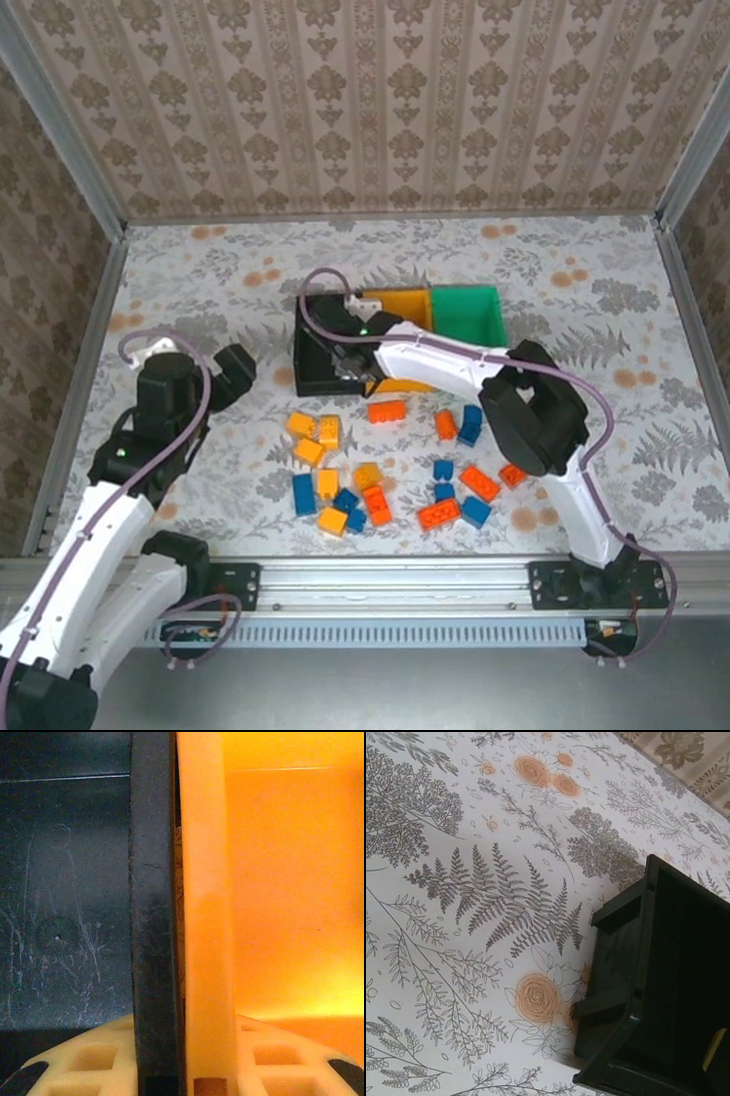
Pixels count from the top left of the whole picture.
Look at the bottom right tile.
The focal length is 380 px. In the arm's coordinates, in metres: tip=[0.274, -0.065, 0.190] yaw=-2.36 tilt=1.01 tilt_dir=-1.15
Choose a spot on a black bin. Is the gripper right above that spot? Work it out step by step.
Black bin: pixel (663, 979)
Spot straight below the gripper: (405, 1090)
Gap right in the image ≈ 0.227 m
Gap up in the image ≈ 0.103 m
Image right, in the arm's axes = (cos(yaw), sin(yaw)) = (cos(-2.36), sin(-2.36)) = (-0.710, -0.704)
Image up, in the arm's axes = (-sin(yaw), cos(yaw)) = (0.704, -0.710)
Move = gap right × image right + gap up × image up = 0.227 × (-0.710, -0.704) + 0.103 × (0.704, -0.710) = (-0.089, -0.233) m
Goal = tip + move = (0.274, -0.065) + (-0.089, -0.233) = (0.185, -0.298) m
Length of the move = √((-0.089)² + (-0.233)²) = 0.249 m
Lined up (within 0.02 m)? 0.249 ≥ 0.02, so no
